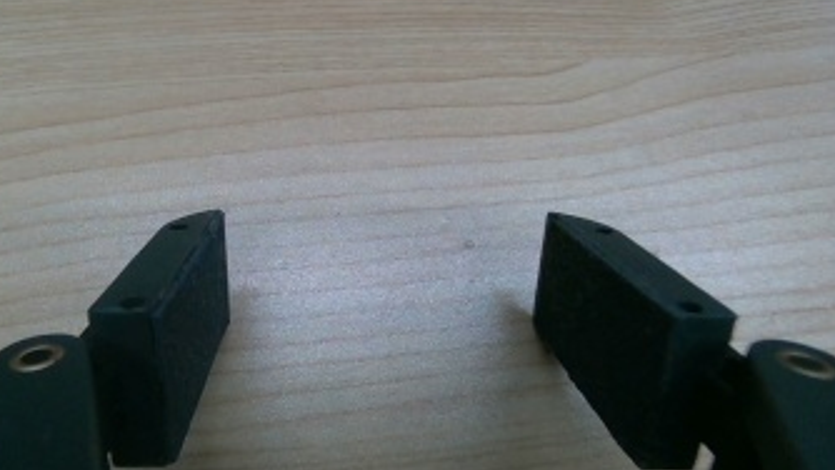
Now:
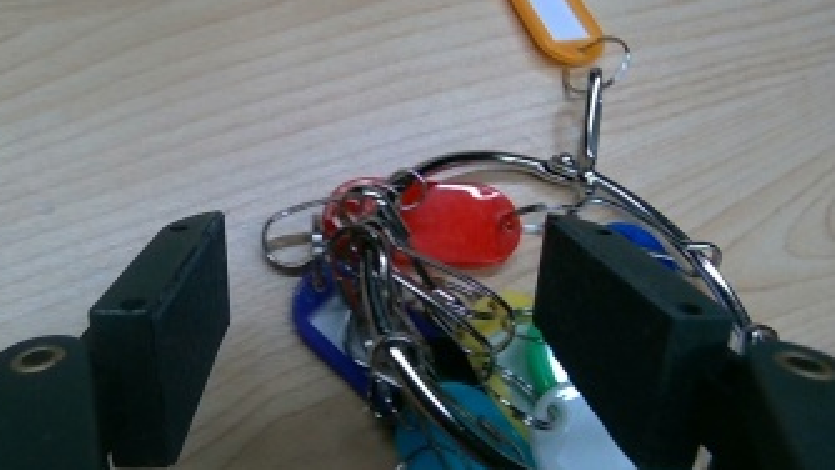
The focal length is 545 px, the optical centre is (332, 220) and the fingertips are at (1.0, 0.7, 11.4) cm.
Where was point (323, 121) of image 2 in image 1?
out of view
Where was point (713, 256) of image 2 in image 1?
out of view
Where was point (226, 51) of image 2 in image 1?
[809, 118]
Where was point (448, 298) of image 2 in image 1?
out of view
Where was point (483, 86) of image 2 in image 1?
out of view
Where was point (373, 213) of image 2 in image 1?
out of view
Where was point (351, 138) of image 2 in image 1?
out of view
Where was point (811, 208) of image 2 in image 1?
out of view
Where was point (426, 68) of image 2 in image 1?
out of view
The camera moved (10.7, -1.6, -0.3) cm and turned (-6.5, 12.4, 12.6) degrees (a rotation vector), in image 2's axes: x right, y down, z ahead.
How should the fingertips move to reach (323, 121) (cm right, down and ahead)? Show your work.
In image 1: out of view, so can't triangulate
Estimated depth ≈ 14.5 cm
Right of the camera = (x - centre x) · depth / focal length = (323 - 332) · 14.5 / 545 = -0.2 cm
Down from the camera = (y - centre y) · depth / focal length = (121 - 220) · 14.5 / 545 = -2.6 cm
Offset = (right, down, depth) - fingertips = (-0.2, -2.6, 14.5) - (1.0, 0.7, 11.4) = (-1.2, -3.3, 3.1) cm
Between the fingers? no
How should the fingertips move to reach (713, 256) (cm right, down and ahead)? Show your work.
In image 1: out of view, so can't triangulate
Estimated depth ≈ 13.9 cm
Right of the camera = (x - centre x) · depth / focal length = (713 - 332) · 13.9 / 545 = 9.7 cm
Down from the camera = (y - centre y) · depth / focal length = (256 - 220) · 13.9 / 545 = 0.9 cm
Offset = (right, down, depth) - fingertips = (9.7, 0.9, 13.9) - (1.0, 0.7, 11.4) = (8.7, 0.2, 2.5) cm
Between the fingers? no
